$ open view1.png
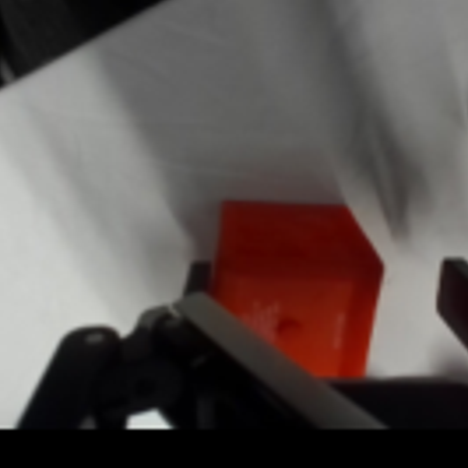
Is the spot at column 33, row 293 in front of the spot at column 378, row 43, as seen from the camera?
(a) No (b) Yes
(a) No

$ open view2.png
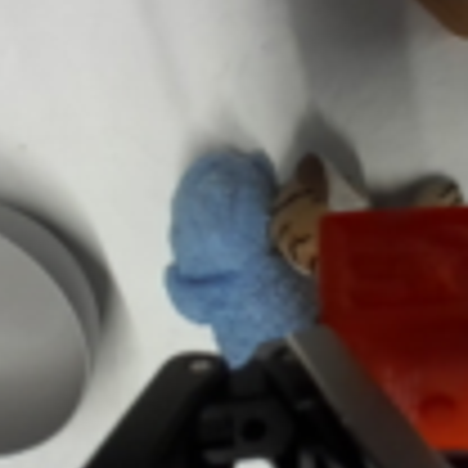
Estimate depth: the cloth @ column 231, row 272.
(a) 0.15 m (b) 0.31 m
(b) 0.31 m

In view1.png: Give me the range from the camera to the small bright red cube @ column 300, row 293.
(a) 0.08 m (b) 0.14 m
(b) 0.14 m

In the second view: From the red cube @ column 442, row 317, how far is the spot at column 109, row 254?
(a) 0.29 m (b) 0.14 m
(a) 0.29 m

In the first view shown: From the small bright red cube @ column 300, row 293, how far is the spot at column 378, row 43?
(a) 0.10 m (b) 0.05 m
(a) 0.10 m

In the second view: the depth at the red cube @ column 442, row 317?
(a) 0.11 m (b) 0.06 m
(a) 0.11 m

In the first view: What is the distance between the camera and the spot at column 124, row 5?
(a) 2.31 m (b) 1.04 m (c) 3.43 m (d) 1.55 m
(b) 1.04 m

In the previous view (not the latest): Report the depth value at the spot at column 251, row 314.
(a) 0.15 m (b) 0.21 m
(a) 0.15 m

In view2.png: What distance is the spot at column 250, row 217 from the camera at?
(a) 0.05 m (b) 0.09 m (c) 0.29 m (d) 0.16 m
(c) 0.29 m

